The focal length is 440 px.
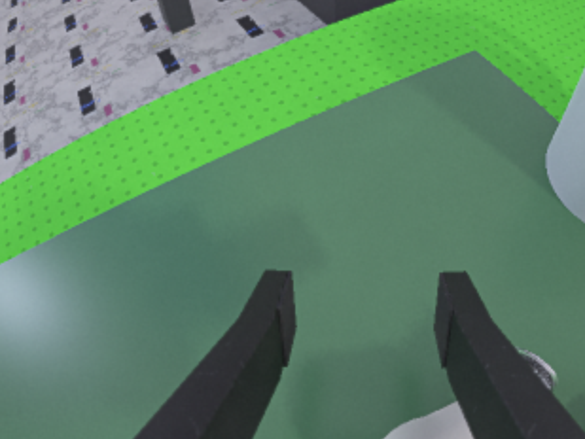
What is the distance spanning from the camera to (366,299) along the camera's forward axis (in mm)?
194

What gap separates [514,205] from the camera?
0.209 m

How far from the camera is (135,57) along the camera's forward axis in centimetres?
144.7

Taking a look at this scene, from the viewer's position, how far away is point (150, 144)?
0.261m

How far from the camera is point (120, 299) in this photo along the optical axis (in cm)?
20.8

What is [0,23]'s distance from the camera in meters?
1.810

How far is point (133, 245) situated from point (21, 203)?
96 millimetres

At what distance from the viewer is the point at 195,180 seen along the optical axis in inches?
9.46

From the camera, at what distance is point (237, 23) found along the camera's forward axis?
58.37 inches

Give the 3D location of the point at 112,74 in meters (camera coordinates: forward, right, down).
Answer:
(1.412, -0.642, -0.483)

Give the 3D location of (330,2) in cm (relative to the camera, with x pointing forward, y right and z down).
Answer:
(130.8, 11.0, -69.8)

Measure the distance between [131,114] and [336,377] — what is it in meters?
0.209

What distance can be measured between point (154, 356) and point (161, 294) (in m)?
0.031

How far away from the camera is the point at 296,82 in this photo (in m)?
0.276

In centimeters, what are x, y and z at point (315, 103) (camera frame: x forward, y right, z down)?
(26.4, 1.3, -7.1)
